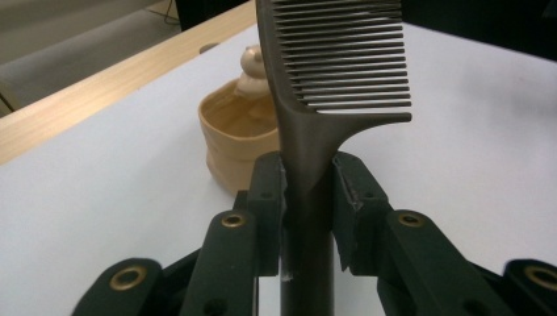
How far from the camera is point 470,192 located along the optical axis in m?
0.26

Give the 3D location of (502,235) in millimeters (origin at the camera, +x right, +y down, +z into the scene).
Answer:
(183, 63, 232)

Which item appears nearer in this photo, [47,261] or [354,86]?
[354,86]

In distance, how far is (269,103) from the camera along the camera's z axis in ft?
0.75

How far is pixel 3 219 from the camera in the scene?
0.21 meters

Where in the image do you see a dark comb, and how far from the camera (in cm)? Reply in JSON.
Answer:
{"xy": [329, 73], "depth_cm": 8.7}

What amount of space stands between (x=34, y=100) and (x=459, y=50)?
161.8 cm

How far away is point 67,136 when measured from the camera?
10.79 inches

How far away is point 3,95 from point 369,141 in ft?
4.67

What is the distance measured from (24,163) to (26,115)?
0.11m

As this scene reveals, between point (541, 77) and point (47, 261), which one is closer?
point (47, 261)

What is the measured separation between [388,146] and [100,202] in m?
0.27

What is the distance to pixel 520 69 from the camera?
1.355ft

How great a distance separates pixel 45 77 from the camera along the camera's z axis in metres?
1.39

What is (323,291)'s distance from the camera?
8.5 centimetres

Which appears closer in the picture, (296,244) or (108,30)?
(296,244)

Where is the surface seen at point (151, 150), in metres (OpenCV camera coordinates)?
(-0.120, -0.007, 0.268)

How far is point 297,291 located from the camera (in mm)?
84
